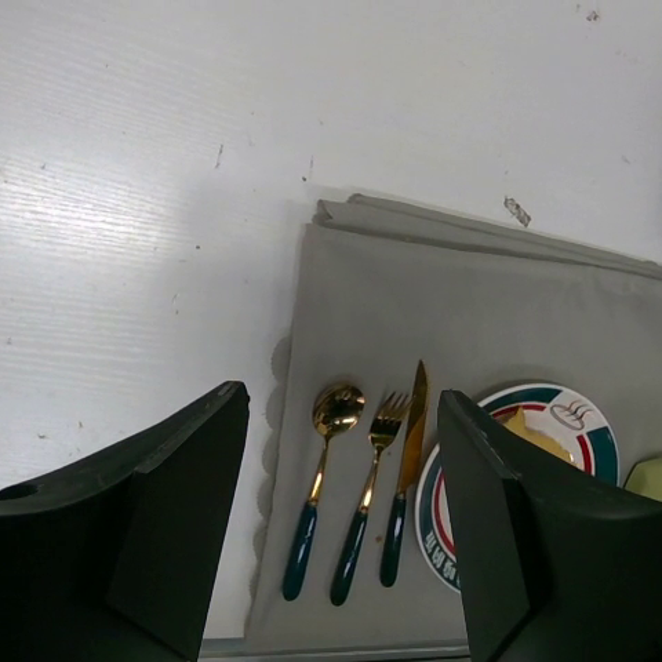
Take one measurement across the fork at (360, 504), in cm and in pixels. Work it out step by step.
Real span ≈ 18.0 cm
Edge pixels: (331, 597), (397, 393)
Span in the image = sqrt((397 - 331)^2 + (597 - 393)^2) = 214 px
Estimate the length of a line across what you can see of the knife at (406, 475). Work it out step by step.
Real span ≈ 18.5 cm
Edge pixels: (386, 586), (426, 375)
Span in the image = sqrt((426 - 386)^2 + (586 - 375)^2) = 215 px
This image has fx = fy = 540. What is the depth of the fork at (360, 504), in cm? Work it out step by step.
Distance from the camera = focal length * real span / span in the image = 540 * 18.0 / 214 = 45.4 cm
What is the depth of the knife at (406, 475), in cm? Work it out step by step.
Distance from the camera = focal length * real span / span in the image = 540 * 18.5 / 215 = 46.5 cm
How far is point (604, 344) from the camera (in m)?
0.482
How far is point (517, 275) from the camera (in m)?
0.438
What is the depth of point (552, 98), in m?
0.436
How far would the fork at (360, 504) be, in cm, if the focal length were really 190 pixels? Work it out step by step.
Distance from the camera = focal length * real span / span in the image = 190 * 18.0 / 214 = 16.0 cm
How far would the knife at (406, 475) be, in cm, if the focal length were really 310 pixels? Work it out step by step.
Distance from the camera = focal length * real span / span in the image = 310 * 18.5 / 215 = 26.7 cm
